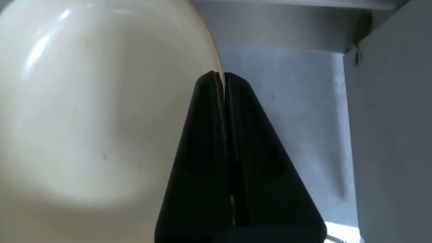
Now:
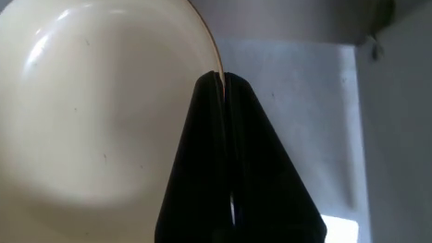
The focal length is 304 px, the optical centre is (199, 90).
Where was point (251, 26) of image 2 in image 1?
[252, 36]
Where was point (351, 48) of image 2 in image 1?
[341, 56]
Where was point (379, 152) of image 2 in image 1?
[362, 144]
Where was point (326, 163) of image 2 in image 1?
[320, 157]
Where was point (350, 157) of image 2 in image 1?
[341, 152]
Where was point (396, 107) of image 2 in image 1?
[372, 103]
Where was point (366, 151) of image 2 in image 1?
[353, 145]
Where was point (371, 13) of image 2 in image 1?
[356, 25]
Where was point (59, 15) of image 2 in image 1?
moved
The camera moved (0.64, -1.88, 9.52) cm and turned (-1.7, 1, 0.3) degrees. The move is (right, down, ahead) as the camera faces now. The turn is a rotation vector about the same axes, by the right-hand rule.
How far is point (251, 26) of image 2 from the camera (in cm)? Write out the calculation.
Same point in image 1: (252, 36)
Lens distortion: small
Without the rotation = (252, 36) rotated by (1.7, -1, -0.3) degrees = (247, 27)
Disparity in x = 247 − 251 = -4 px, too small to triangulate
Depth ≈ 65.4 cm
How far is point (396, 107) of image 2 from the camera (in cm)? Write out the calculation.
Same point in image 1: (372, 103)
Lens distortion: small
Without the rotation = (372, 103) rotated by (1.7, -1, -0.3) degrees = (365, 93)
Disparity in x = 365 − 396 = -31 px
Pixels from centre = 365 − 199 = 166 px
Depth = (focal length × move right − pixels from centre × move ahead) / disparity = (304 × 0.64 − 166 × 9.52) / (-31) = (194.56 − 1580.32) / (-31) = -1385.76 / (-31) = 44.7 cm
